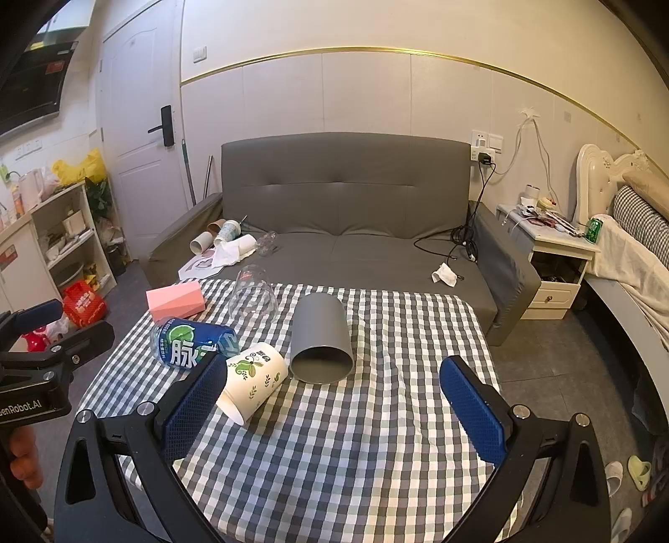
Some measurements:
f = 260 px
What's the range from the camera to pixel (343, 429) (cm)? No need to be exact. Reply in plain English. The camera depth at pixel (343, 429) is 24 centimeters.
What's the range from the camera to the white paper cup near (252, 381) (cm)? No need to be exact. Reply in plain English. The camera depth at the white paper cup near (252, 381) is 23 centimeters.
What's the range from the camera to the grey cup near (321, 337) (cm)? No need to be exact. Reply in plain English. The camera depth at the grey cup near (321, 337) is 26 centimeters.
What's the range from the camera to pixel (409, 387) (cm)? No need to be exact. Reply in plain English. The camera depth at pixel (409, 387) is 28 centimeters.
What's the range from the camera to pixel (210, 443) (cm)? No need to be exact. Reply in plain English. The camera depth at pixel (210, 443) is 21 centimeters.
What's the range from the camera to pixel (433, 334) (cm)? No need to be exact. Reply in plain English. The camera depth at pixel (433, 334) is 35 centimeters.
What distance is there between the grey cup near (321, 337) and pixel (409, 387) (cm)? No need to be exact. Reply in plain English. The direct distance between the grey cup near (321, 337) and pixel (409, 387) works out to 12 centimeters.
